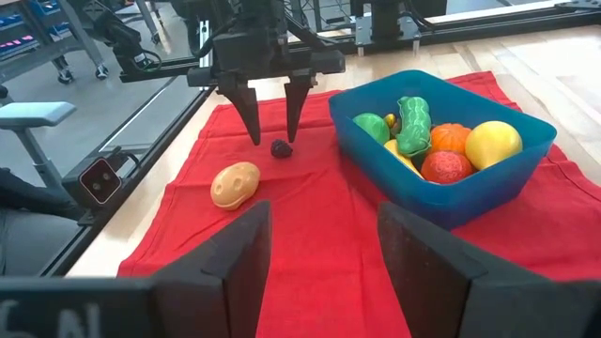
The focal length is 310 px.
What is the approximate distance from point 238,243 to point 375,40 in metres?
0.629

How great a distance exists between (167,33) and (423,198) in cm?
467.8

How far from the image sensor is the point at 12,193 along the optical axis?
47.1cm

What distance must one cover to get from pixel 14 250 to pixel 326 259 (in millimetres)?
405

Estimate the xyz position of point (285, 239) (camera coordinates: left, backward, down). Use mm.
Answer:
(13, -285, 67)

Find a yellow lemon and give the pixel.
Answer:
[493,144]

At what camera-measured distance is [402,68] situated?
0.547m

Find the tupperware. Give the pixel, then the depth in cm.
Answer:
[488,201], 25.2 cm

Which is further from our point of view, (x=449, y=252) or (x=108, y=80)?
(x=108, y=80)

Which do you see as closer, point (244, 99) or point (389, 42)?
point (244, 99)

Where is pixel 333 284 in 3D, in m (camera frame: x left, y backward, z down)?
(-0.027, -0.239, 0.092)

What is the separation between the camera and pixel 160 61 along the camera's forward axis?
30.21 inches

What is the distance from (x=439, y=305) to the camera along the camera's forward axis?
0.225 ft

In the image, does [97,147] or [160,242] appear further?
[97,147]

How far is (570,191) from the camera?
268 mm

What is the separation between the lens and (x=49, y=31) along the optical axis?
3534 mm

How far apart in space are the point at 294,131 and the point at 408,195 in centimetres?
16.2

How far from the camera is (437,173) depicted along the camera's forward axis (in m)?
0.270

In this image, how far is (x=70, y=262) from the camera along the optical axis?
31.1 centimetres
